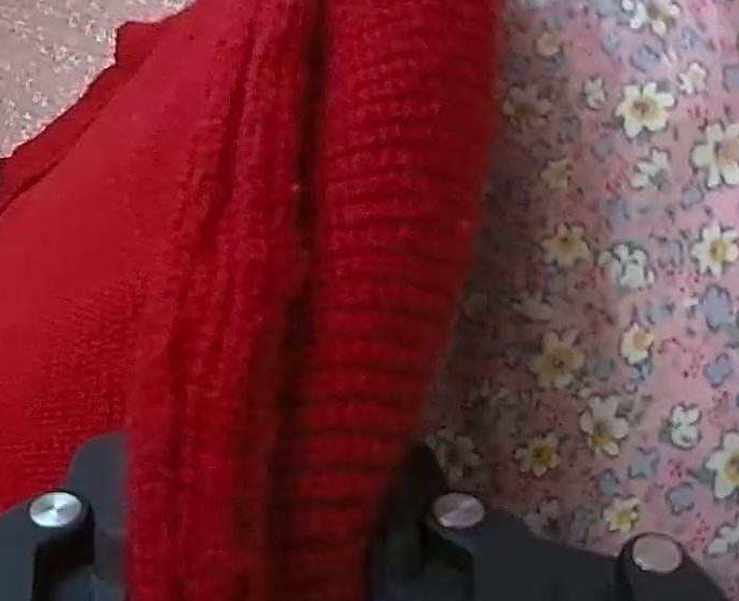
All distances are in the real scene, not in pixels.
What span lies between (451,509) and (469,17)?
78 millimetres

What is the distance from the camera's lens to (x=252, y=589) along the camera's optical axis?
7.4cm

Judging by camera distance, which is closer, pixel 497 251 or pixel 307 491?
pixel 307 491

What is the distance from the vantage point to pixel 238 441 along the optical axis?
79mm

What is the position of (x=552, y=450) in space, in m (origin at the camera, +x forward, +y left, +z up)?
(0.120, -0.035, -0.029)

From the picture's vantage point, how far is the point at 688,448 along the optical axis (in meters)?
0.104

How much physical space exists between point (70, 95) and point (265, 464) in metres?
0.281

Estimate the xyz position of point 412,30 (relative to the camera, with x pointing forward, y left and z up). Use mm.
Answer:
(100, -8, 43)

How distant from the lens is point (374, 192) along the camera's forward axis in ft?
0.301

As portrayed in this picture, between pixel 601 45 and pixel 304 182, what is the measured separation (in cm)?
7.4

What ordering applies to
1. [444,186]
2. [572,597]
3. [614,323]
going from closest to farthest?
[572,597], [444,186], [614,323]

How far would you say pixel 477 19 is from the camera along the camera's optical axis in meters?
0.105

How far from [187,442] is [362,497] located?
0.024 m

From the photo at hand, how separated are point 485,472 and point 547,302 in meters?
0.035

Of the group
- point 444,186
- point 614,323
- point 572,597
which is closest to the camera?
point 572,597

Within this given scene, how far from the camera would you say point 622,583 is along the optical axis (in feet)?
0.245

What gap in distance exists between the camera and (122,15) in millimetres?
274

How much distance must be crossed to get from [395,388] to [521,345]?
4.7 cm

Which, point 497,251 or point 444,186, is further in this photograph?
point 497,251

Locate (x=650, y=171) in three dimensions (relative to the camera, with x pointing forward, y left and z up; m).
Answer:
(0.115, -0.054, 0.022)

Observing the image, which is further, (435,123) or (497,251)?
(497,251)

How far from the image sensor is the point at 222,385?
81 millimetres

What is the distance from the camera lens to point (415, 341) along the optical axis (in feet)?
0.298
